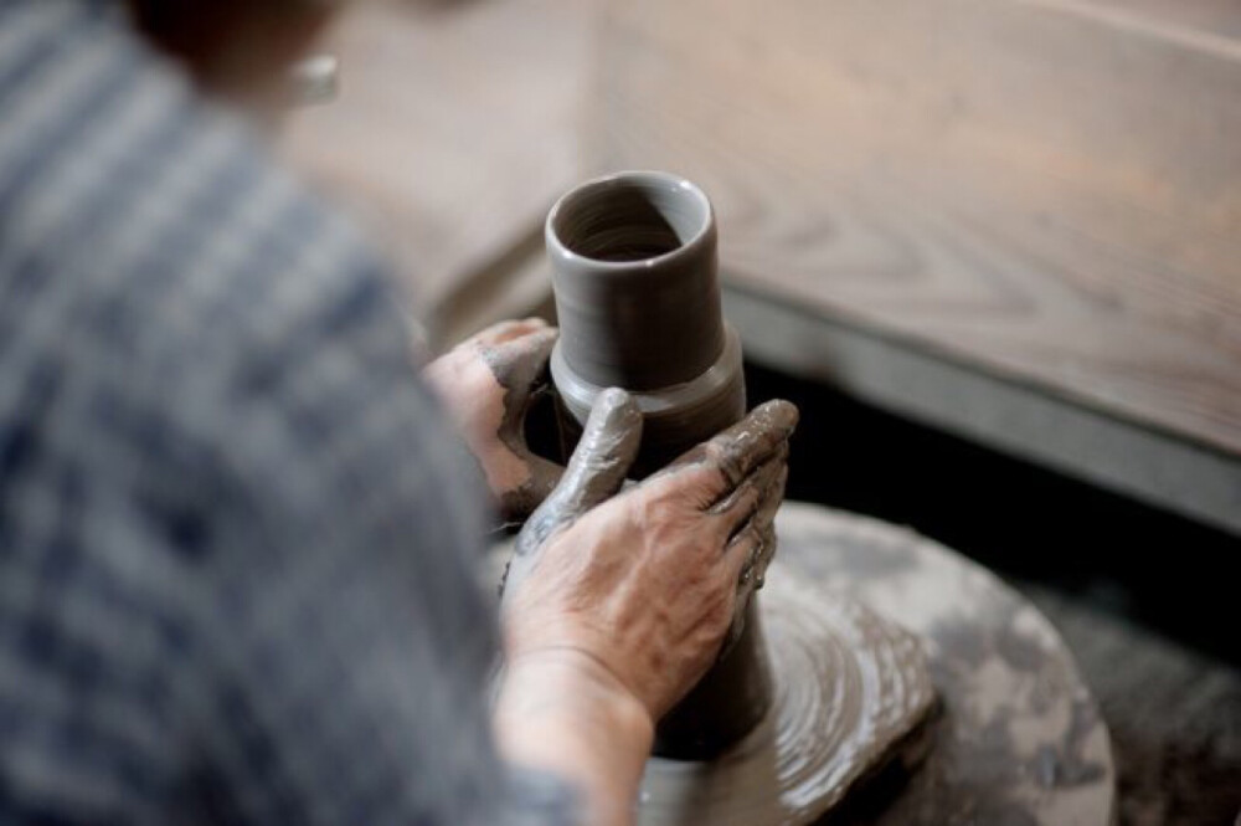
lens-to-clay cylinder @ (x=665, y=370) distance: 3.9 feet
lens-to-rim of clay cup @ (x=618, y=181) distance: 3.9 feet
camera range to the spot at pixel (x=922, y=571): 4.9 feet
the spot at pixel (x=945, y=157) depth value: 5.4 feet
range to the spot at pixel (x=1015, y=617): 4.8 feet
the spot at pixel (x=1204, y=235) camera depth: 5.1 feet
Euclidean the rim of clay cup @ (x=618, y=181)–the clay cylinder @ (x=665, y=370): 0.3 feet
